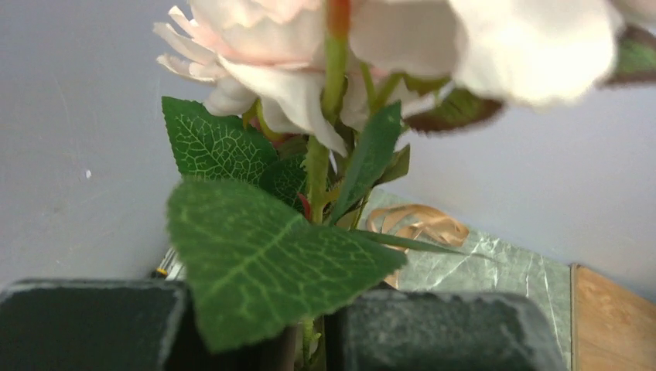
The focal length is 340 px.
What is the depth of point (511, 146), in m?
0.42
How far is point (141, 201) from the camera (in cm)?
34.6
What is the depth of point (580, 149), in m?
0.39
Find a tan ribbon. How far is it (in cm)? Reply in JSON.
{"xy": [438, 226], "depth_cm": 53.2}
